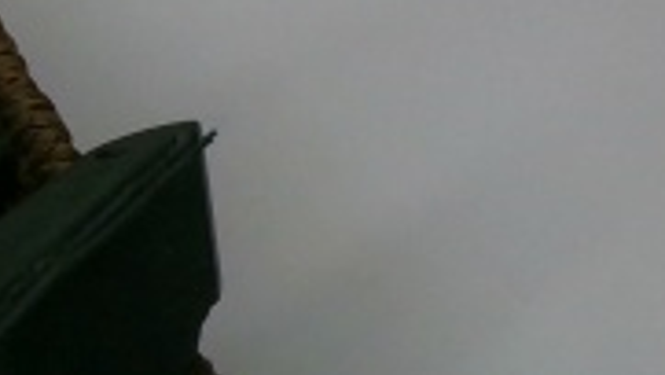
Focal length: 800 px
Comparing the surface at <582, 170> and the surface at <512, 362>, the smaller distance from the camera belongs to the surface at <512, 362>.
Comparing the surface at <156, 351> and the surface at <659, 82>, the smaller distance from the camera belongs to the surface at <156, 351>.
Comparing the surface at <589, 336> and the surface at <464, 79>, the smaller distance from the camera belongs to the surface at <589, 336>.
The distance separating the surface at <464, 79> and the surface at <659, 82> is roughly 74 mm.
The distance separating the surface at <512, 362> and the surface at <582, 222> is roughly 53 mm.
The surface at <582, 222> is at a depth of 248 mm.
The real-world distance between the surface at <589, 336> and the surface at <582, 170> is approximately 59 mm.
